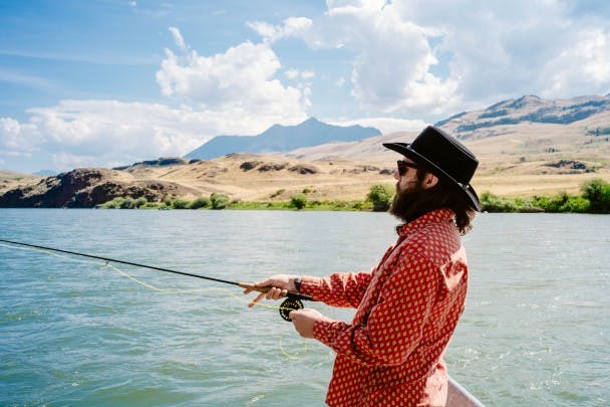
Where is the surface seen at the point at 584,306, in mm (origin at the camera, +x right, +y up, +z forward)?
(7655, -2804, 14219)

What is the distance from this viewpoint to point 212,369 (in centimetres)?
909

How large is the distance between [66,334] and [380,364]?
10304 mm

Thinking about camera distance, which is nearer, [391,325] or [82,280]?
[391,325]

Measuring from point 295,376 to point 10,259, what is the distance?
18.7 metres

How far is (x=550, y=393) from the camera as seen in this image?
8258mm

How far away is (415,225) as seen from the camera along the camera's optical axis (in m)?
2.73

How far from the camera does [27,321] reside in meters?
12.1

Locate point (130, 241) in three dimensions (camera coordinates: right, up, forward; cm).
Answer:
(-1092, -239, 3256)

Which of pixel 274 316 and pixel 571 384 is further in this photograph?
pixel 274 316

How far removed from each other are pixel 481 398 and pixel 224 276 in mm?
11965

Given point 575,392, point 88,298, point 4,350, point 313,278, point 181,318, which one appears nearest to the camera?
point 313,278

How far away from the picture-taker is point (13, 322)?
12.0 meters

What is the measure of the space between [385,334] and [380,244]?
93.4 ft

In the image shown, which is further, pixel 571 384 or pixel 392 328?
pixel 571 384

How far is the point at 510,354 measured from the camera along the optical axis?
33.2ft

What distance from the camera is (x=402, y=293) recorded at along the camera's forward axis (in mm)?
2428

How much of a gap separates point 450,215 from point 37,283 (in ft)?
56.9

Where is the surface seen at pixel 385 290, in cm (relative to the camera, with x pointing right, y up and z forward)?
(39, -42, 247)

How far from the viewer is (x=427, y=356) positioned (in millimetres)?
2744

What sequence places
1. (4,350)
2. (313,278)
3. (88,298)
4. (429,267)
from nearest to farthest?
(429,267) → (313,278) → (4,350) → (88,298)

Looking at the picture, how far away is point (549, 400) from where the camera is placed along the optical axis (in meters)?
8.01

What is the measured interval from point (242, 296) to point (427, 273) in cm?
1274
